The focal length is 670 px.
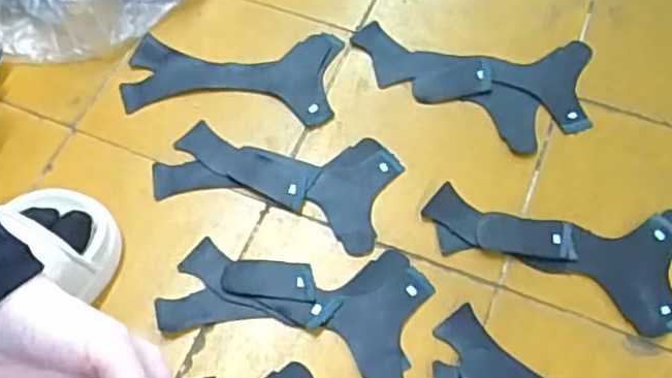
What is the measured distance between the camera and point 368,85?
0.62 meters

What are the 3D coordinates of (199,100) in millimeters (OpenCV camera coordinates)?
(-126, -81, 621)

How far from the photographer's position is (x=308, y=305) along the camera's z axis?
523 mm

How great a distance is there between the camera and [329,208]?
564mm

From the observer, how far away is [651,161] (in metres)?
0.57

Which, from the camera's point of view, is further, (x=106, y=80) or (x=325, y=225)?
(x=106, y=80)

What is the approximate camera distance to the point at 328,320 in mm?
518

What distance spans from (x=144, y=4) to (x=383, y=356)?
40.7 cm

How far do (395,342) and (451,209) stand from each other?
11.8 centimetres

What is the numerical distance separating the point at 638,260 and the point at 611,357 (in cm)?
8.2

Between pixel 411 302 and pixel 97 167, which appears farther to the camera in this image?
pixel 97 167

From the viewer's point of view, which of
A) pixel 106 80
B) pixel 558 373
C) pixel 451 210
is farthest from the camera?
pixel 106 80

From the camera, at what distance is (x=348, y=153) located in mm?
584

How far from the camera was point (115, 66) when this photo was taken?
2.104ft

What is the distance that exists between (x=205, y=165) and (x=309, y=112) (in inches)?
4.09

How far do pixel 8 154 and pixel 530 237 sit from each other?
0.46 m

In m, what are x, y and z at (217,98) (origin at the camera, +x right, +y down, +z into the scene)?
(-0.109, -0.083, 0.620)

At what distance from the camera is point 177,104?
24.42 inches

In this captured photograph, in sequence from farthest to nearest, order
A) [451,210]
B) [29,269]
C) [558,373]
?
[451,210], [558,373], [29,269]

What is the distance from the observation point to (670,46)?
0.62m

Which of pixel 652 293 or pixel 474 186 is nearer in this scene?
pixel 652 293

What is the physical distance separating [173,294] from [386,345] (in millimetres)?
174

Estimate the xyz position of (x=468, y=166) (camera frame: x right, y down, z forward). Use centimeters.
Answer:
(11.3, -1.9, 57.3)
